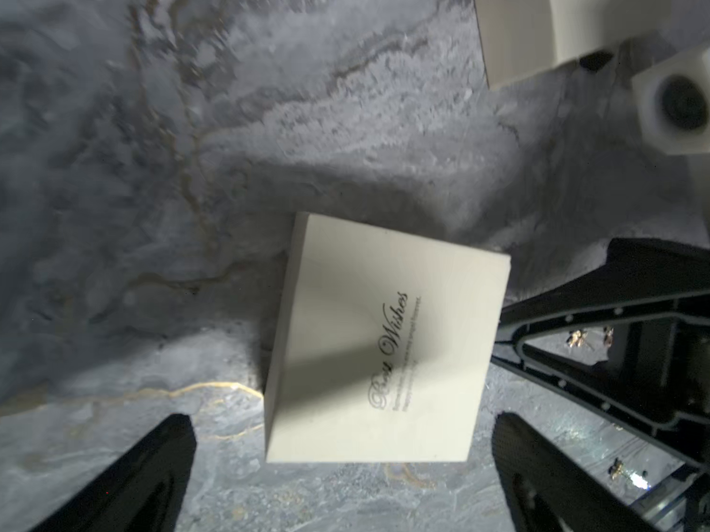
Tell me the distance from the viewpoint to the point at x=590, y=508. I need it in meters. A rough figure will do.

0.06 meters

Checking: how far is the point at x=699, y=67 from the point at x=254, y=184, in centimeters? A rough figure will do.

17 centimeters

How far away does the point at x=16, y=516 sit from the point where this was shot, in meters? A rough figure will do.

0.11 meters

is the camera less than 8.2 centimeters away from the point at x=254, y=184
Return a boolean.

false

